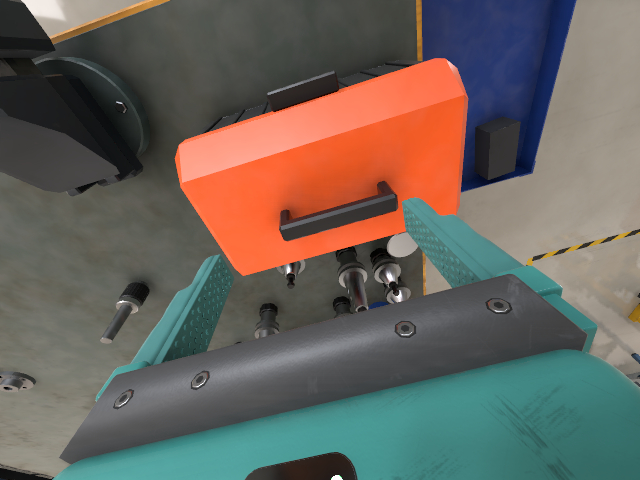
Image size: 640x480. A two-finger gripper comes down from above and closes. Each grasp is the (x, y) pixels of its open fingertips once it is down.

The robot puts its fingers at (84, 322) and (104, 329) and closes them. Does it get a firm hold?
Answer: No

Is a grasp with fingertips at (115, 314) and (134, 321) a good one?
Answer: No

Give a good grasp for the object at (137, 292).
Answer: [[96, 322], [131, 329]]

